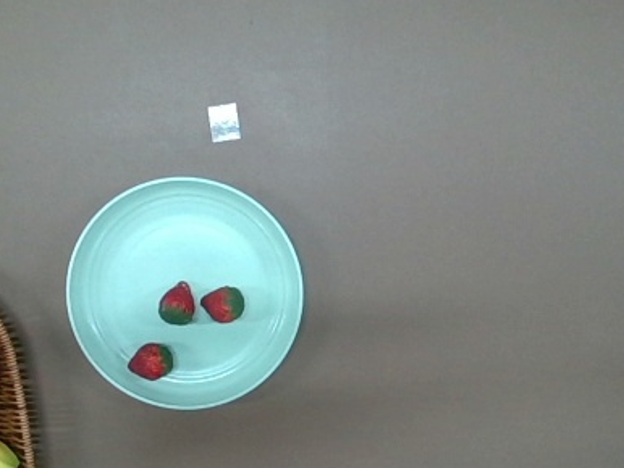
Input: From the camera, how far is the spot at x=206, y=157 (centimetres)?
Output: about 53.3 centimetres
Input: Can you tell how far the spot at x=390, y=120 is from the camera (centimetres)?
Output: about 54.7 centimetres
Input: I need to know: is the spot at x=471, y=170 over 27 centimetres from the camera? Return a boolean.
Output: true
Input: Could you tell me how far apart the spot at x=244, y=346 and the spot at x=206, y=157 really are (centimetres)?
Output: about 16.5 centimetres
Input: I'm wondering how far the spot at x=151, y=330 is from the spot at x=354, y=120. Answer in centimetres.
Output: about 25.0 centimetres
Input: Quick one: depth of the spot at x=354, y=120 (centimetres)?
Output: about 54.4 centimetres
